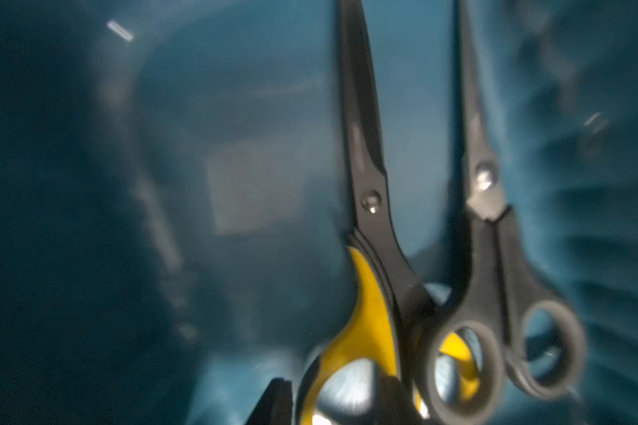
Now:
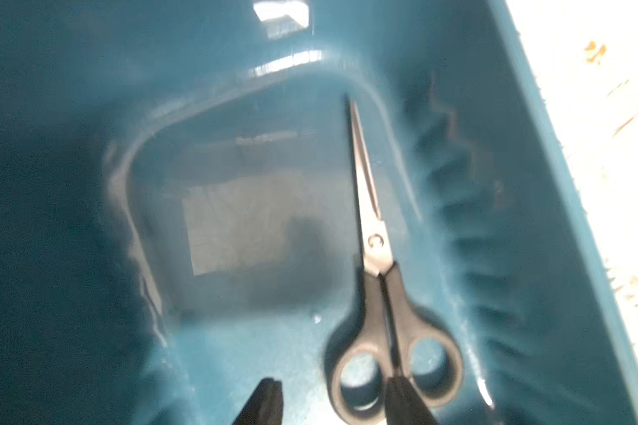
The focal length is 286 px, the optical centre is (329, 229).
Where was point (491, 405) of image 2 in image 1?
[580, 405]
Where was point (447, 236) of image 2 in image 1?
[547, 187]
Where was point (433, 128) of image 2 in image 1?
[557, 18]
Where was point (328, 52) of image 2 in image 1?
out of view
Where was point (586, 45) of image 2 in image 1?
out of view
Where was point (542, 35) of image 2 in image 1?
out of view
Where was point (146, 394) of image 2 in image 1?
[160, 365]
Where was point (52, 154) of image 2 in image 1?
[20, 51]
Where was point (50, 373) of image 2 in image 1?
[26, 343]
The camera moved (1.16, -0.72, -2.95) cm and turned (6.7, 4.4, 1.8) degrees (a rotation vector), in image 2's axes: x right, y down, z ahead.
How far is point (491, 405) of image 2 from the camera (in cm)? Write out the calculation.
In image 1: (580, 405)
Lens distortion: small, but non-square pixels can throw off triangulation
Estimated depth ≈ 13.9 cm
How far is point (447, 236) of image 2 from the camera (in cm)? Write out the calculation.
In image 1: (547, 187)
Lens distortion: small
Corrected for the turn = (547, 187) rotated by (-6.7, -4.4, -1.8) degrees = (511, 216)
Disparity in x = 511 − 447 = 64 px
Pixels from centre = 511 − 329 = 182 px
Depth = (focal length × move right − pixels from centre × move ahead) ÷ disparity = (286 × 1.16 − 182 × (-2.95)) ÷ 64 = (331.76 − (-536.9)) ÷ 64 = 868.66 ÷ 64 = 13.6 cm
